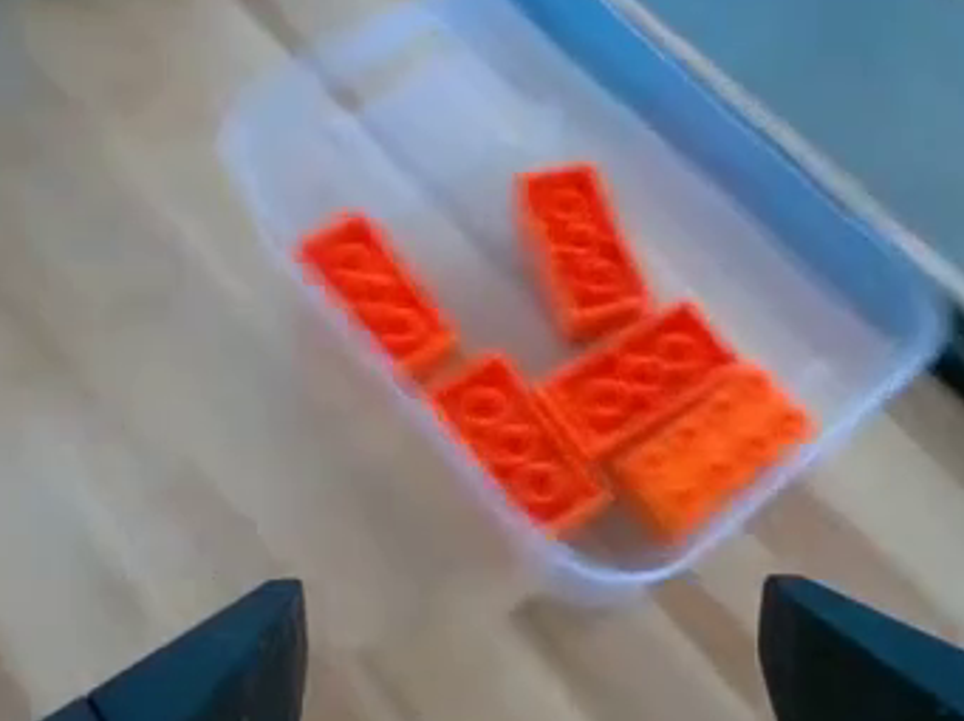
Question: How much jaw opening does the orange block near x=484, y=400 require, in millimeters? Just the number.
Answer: 26

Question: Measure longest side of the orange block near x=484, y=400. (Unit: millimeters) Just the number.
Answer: 65

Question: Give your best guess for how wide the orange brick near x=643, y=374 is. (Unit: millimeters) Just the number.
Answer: 35

